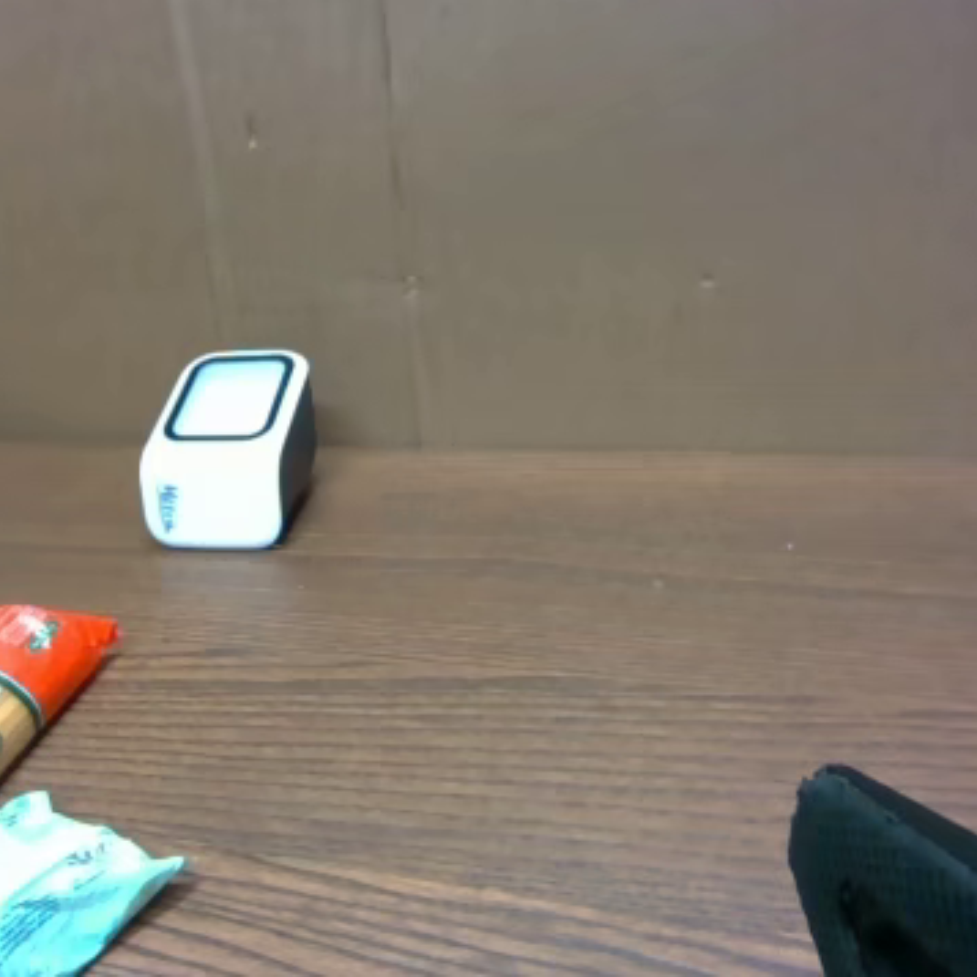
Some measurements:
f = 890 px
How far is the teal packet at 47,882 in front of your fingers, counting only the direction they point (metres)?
The teal packet at 47,882 is 0.137 metres ahead.
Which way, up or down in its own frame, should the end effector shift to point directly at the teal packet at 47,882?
It's down.
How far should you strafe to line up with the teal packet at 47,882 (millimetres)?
It's 108 millimetres to the left.
